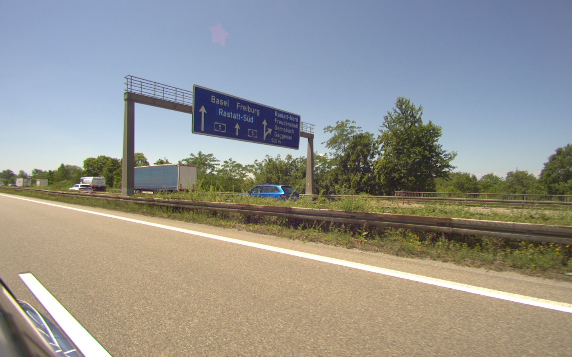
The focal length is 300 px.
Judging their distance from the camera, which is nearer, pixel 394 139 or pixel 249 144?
pixel 249 144

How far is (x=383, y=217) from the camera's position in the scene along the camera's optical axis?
6.77 metres

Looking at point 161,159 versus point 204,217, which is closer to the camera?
point 204,217

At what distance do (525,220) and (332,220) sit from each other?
3.84 metres

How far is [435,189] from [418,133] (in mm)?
5575

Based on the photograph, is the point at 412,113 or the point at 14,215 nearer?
the point at 14,215

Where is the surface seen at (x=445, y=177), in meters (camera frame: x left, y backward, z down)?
(-14.94, -27.05, 0.01)

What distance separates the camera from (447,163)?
2672 centimetres

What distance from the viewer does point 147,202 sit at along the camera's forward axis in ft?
45.7

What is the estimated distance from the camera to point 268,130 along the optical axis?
27609 mm

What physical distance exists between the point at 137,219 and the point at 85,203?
1017 cm

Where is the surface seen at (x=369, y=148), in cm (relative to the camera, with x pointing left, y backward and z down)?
(-968, -3265, -305)

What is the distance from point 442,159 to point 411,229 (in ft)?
74.0

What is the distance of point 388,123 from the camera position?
29.7 metres

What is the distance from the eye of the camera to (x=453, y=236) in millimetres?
6121

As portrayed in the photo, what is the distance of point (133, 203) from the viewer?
1554 centimetres

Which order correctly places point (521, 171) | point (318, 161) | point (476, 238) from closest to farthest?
point (476, 238) < point (318, 161) < point (521, 171)

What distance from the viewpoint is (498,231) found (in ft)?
17.8

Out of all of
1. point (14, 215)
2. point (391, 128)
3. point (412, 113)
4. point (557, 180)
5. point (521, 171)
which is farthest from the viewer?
point (521, 171)

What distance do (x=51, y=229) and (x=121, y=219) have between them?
8.90 ft

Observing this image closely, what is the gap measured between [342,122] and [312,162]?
6.34 metres

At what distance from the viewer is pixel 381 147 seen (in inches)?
1263

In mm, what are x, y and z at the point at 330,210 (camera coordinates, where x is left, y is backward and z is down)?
(-1252, -7588, 829)
